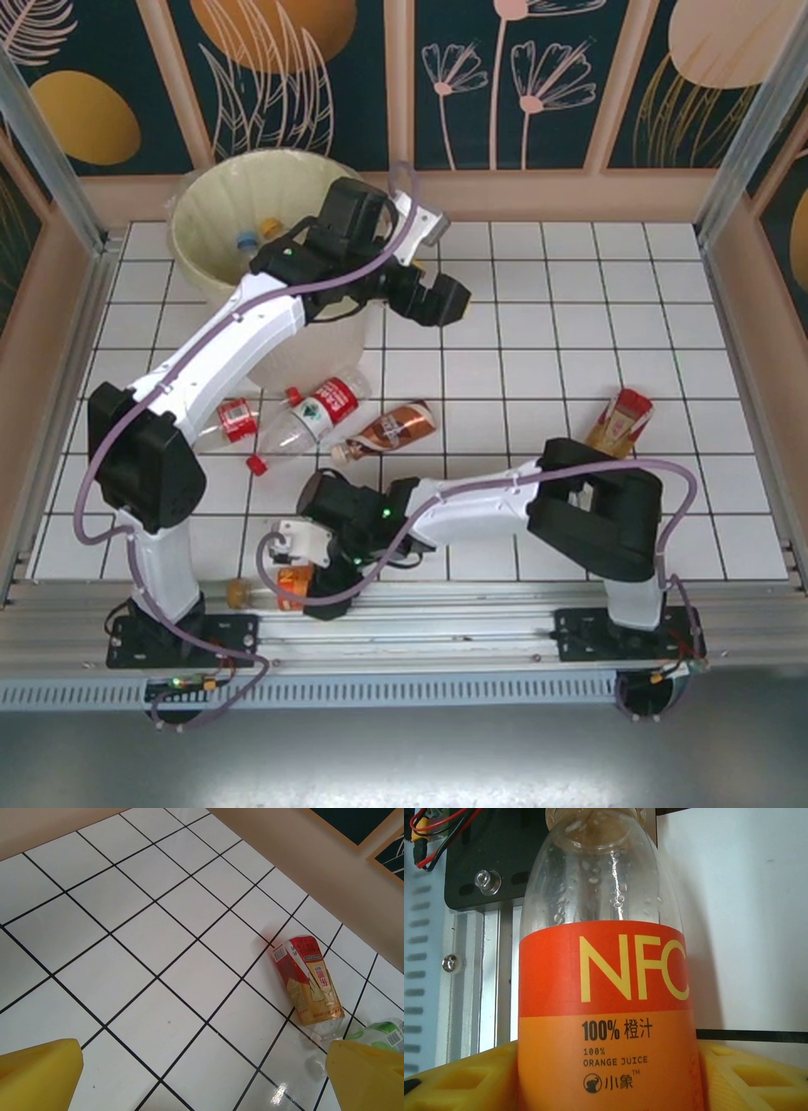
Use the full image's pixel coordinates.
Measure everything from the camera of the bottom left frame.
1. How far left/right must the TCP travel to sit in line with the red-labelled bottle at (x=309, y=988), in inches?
With respect to the gripper tips, the lateral displacement of the red-labelled bottle at (x=309, y=988) is 6.4in right.
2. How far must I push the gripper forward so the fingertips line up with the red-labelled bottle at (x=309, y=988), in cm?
To be level with the red-labelled bottle at (x=309, y=988), the gripper must still advance 25.2cm.
